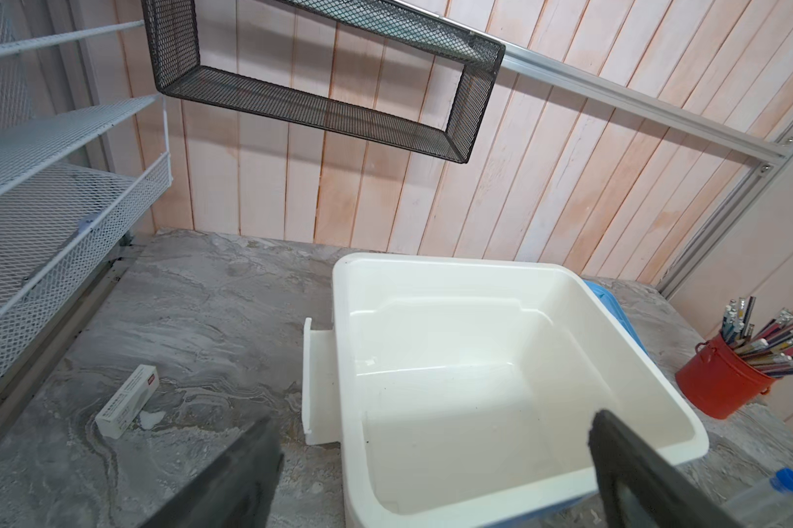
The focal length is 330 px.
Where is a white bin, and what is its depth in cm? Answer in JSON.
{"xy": [481, 357], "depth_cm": 49.5}
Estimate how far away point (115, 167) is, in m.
0.473
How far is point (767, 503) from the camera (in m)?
0.313
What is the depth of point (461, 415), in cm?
43.2
